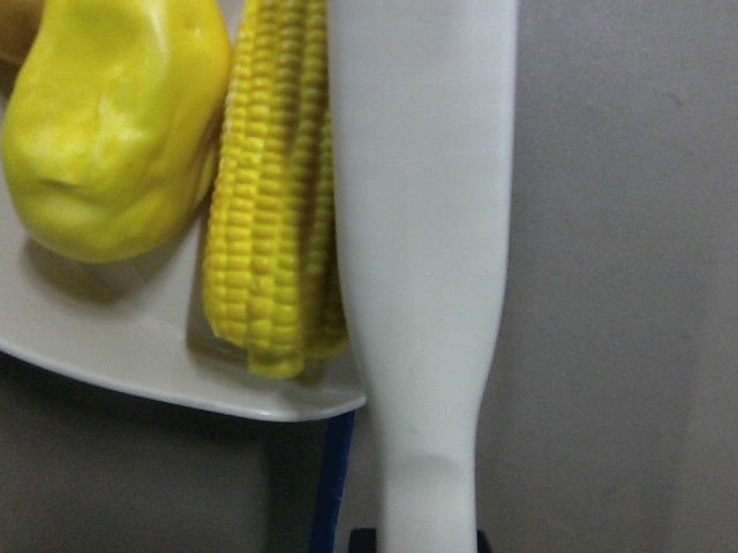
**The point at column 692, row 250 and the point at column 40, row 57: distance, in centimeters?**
It comes to 23 cm.

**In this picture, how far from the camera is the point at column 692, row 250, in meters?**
Roughly 0.21 m from the viewpoint.

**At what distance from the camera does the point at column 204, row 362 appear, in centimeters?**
It's about 20 cm away.

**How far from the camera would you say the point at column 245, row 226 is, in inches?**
The depth is 6 in.

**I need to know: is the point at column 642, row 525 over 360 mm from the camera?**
no

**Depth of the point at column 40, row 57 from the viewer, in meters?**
The point at column 40, row 57 sits about 0.15 m away.

